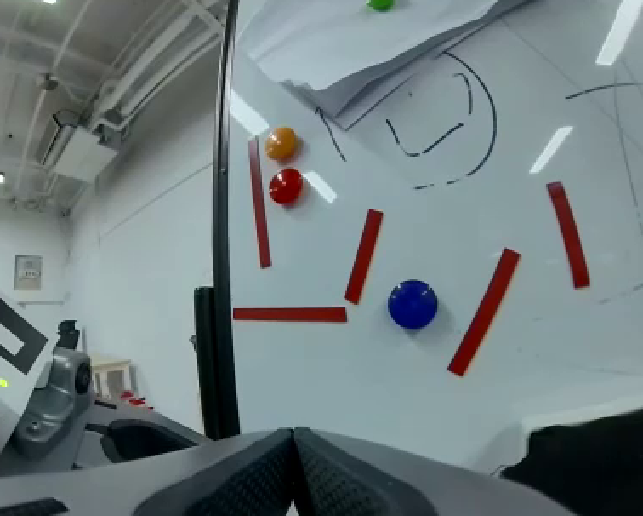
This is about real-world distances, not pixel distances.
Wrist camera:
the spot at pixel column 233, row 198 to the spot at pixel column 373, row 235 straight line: 137 millimeters
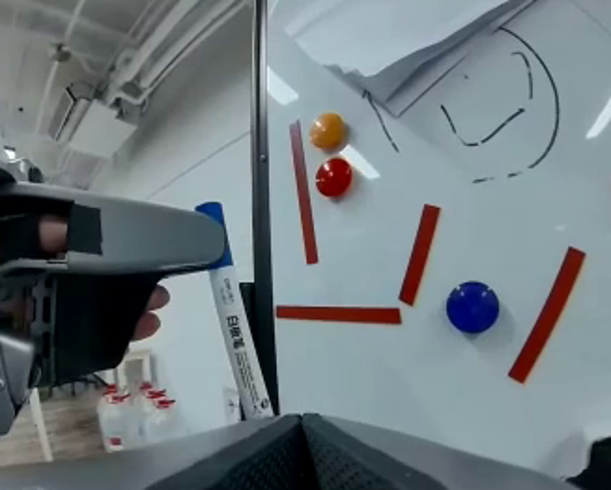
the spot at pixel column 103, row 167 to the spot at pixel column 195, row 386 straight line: 3646 millimeters
